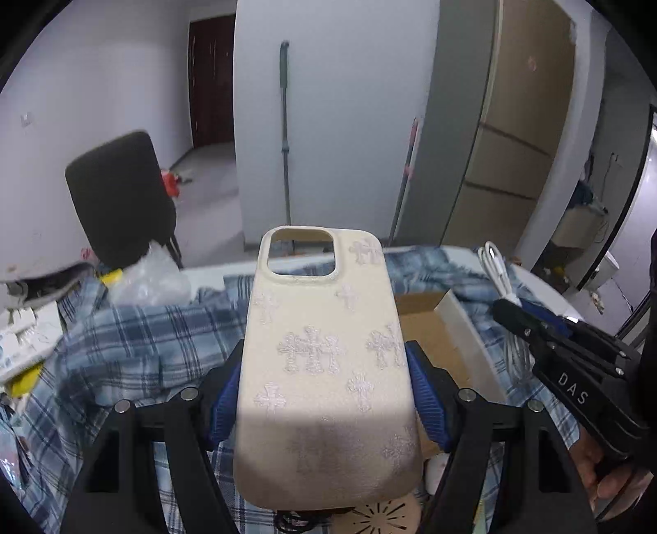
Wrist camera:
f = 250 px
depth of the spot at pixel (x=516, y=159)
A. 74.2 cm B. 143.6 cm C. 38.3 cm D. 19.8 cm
A
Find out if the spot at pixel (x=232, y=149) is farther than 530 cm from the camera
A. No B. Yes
A
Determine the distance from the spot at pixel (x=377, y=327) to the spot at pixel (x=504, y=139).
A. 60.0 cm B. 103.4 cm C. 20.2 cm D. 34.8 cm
B
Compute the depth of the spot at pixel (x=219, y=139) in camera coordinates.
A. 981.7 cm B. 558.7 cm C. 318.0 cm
C
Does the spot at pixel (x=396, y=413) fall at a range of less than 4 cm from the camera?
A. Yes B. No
B
